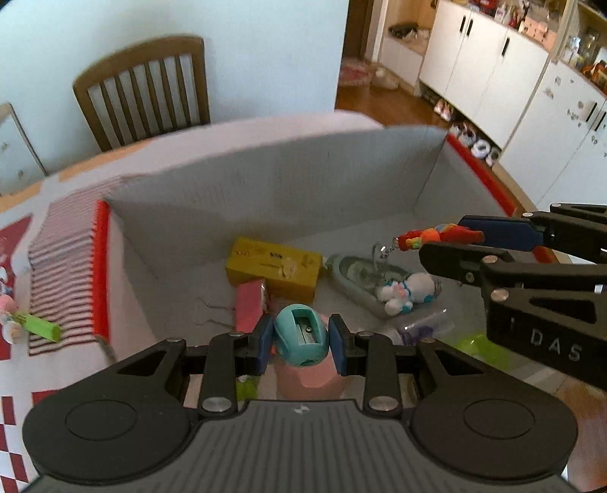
(1) Estimate the real-world distance between the spot at column 440, row 265 and the spot at column 448, row 126. (Unit: millimetres) No need to be exact. Return JSON.
Solution: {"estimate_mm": 2265}
(2) Please identify which of the spot at column 311, row 273 and the spot at column 189, row 200 is nearest the camera. Return JSON.
Solution: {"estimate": "spot at column 189, row 200"}
(3) How far does the spot at column 100, row 148 lie from the point of view of this shot (millimetres)? No need to be exact. Return JSON.
Solution: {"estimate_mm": 789}
(4) What's the camera's distance to the spot at column 503, row 240 (millimetres)? No need to be exact. Return JSON.
Solution: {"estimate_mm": 136}
(5) How far from the camera would you say the spot at column 440, row 265 is (millimetres)? No need to be exact. Return JSON.
Solution: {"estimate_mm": 134}
(6) Is the separation between the spot at column 491, row 80 and the camera under 3000mm? Return JSON.
Solution: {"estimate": true}
